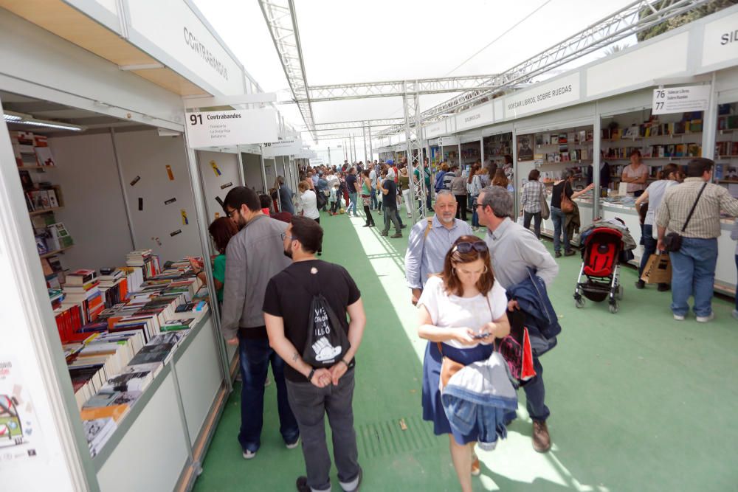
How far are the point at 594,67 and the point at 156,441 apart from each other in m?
7.03

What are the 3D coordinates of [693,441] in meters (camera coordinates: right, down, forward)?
(2.00, 1.20, 2.56)

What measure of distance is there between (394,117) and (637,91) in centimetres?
1705

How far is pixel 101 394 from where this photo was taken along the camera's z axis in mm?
2051

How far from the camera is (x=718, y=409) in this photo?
9.29 feet

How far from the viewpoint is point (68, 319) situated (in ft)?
8.70

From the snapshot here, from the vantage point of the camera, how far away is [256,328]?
268cm

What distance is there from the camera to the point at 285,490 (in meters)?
2.46

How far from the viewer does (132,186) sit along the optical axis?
4316mm

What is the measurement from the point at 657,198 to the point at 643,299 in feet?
4.01

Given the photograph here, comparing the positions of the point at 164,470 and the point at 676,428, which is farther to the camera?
the point at 676,428

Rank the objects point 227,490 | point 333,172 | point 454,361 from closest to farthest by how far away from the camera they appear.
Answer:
point 454,361, point 227,490, point 333,172

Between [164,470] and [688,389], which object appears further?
[688,389]

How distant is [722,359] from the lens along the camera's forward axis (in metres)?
3.42

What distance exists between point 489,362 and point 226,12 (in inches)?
234

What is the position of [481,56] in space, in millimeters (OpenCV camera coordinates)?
(2701, -4552, 9984)

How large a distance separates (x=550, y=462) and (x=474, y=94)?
44.2 ft

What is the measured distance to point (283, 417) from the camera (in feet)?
9.16

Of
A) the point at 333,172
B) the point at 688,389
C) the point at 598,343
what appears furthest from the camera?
the point at 333,172

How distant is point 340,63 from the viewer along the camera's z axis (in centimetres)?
966

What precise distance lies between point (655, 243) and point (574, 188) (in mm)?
4452

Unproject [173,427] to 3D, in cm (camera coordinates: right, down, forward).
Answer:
(-113, 104, 239)

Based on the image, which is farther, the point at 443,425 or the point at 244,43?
the point at 244,43
